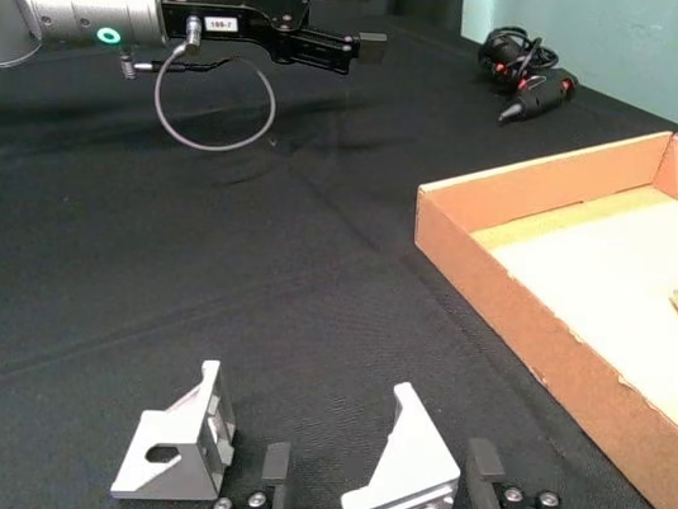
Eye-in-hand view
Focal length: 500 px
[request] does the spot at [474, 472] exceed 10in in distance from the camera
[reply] No
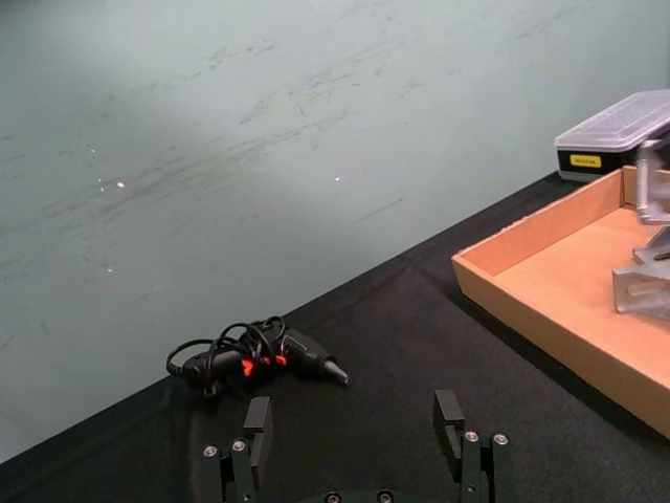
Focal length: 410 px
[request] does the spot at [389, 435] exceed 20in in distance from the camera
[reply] No
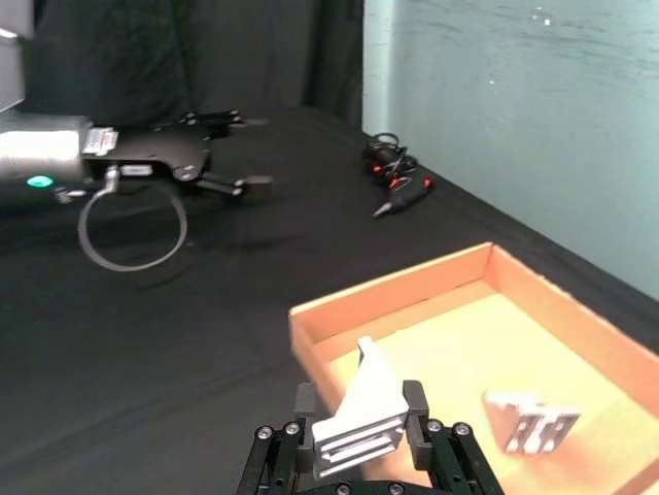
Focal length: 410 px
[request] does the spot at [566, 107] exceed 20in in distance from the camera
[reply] Yes
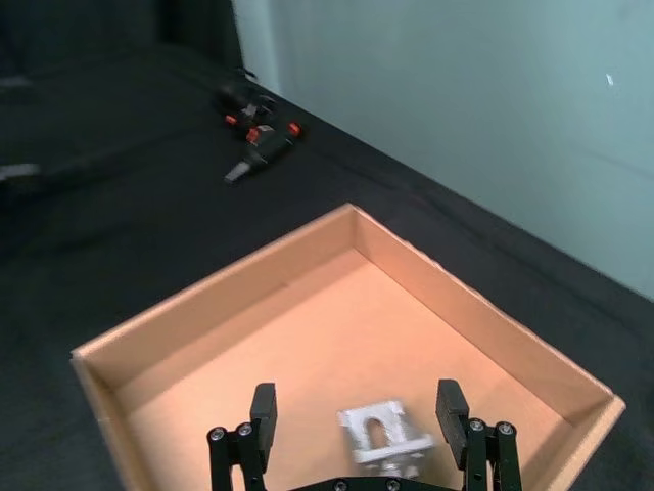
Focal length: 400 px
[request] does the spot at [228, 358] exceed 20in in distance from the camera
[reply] No
